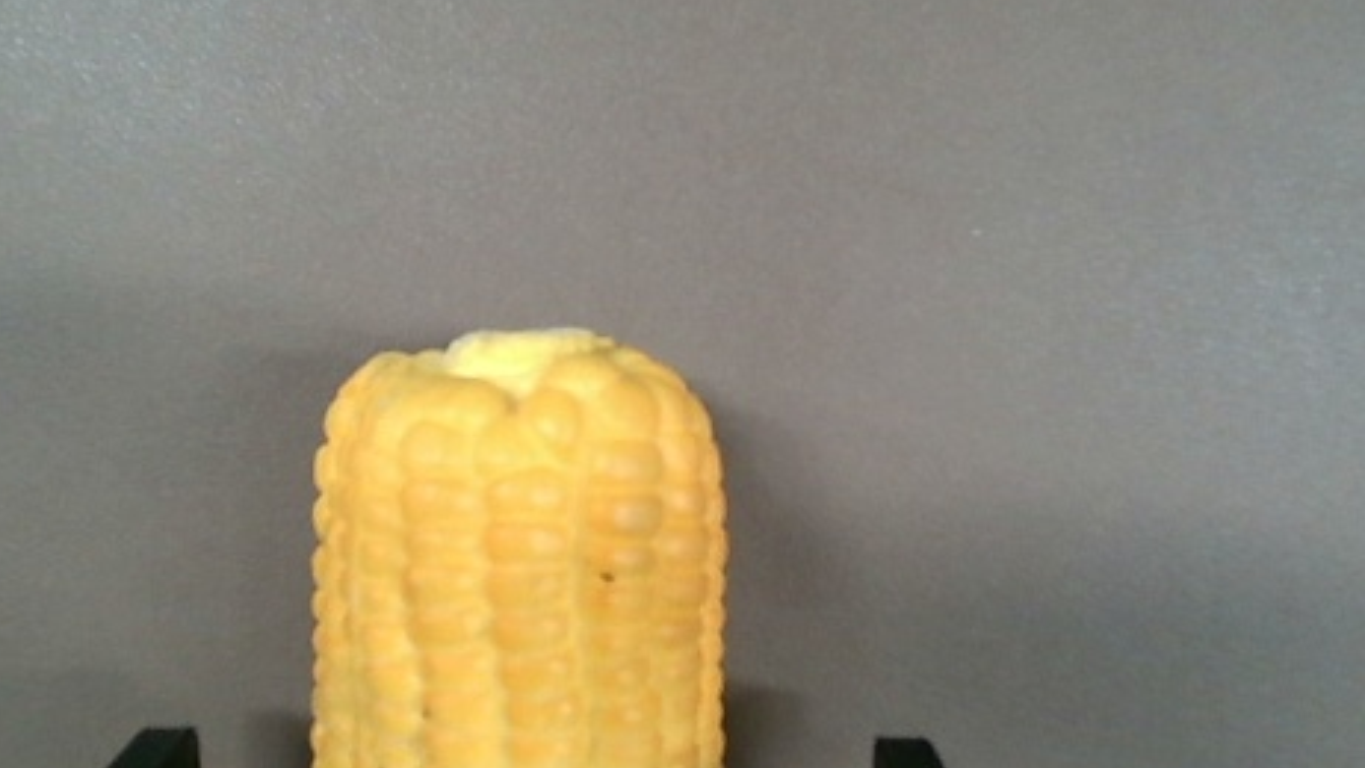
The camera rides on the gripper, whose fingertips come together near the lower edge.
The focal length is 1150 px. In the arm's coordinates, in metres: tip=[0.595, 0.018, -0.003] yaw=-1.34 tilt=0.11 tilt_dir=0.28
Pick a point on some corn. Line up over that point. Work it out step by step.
Corn: at (521, 683)
Where the gripper would land: (546, 763)
Error right in the picture: about 0.000 m
Error up in the picture: about 0.024 m
Picture right, in the arm's axes = (cos(yaw), sin(yaw)) = (cos(-1.34), sin(-1.34)) = (0.229, -0.973)
Picture up, in the arm's axes = (-sin(yaw), cos(yaw)) = (0.973, 0.229)
Move = error right * picture right + error up * picture up = 0.000 * (0.229, -0.973) + 0.024 * (0.973, 0.229) = (0.023, 0.005) m
Goal = tip + move = (0.595, 0.018) + (0.023, 0.005) = (0.618, 0.023) m
Distance to move = sqrt(0.023^2 + 0.005^2) = 0.024 m
Lined up before moving (within 0.02 m)? 0.024 >= 0.02, so no
